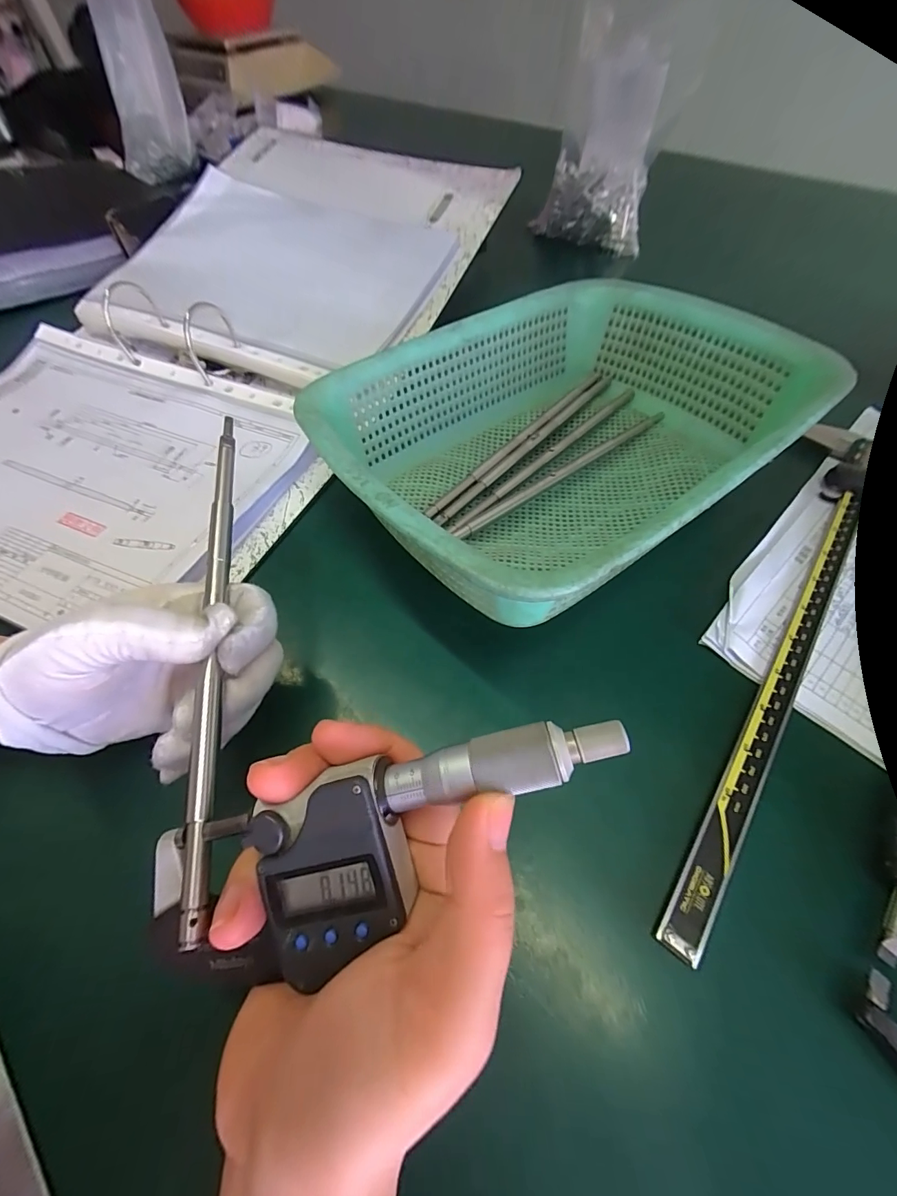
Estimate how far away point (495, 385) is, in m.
0.246
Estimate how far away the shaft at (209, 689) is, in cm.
18.6
